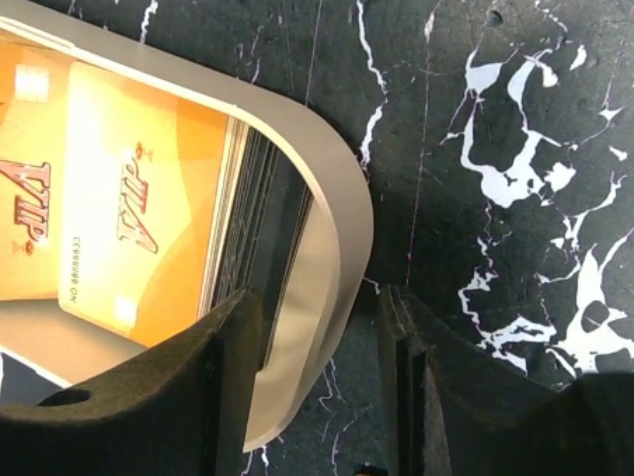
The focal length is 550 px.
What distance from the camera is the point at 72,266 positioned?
18.9cm

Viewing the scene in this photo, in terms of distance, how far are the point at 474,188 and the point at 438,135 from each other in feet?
0.060

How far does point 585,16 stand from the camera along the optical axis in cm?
13.2

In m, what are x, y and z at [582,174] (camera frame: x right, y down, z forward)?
(0.071, -0.017, 0.143)

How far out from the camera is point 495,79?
144mm

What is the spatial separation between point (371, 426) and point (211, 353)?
0.361 feet

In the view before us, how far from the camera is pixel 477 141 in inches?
5.92

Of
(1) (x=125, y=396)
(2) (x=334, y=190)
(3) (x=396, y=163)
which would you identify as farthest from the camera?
(3) (x=396, y=163)

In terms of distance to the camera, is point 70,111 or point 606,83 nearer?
point 606,83

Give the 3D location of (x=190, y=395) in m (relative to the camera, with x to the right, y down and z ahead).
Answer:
(-0.018, 0.022, 0.079)

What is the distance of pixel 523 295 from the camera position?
158 mm

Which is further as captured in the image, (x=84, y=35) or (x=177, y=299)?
(x=177, y=299)

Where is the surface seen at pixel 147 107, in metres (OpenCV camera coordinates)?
(-0.048, -0.037, 0.161)

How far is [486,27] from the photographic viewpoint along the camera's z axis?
5.57 inches

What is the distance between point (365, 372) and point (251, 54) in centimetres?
10.8

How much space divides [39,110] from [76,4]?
4.2cm

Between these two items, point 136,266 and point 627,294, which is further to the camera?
point 136,266

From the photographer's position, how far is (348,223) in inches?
5.36

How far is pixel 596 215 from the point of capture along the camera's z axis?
144 mm

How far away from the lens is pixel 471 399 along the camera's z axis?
69 mm

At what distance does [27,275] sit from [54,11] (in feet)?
0.282

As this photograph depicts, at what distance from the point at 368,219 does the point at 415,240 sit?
20 millimetres

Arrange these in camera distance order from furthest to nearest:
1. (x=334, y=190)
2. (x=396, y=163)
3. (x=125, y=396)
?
1. (x=396, y=163)
2. (x=334, y=190)
3. (x=125, y=396)
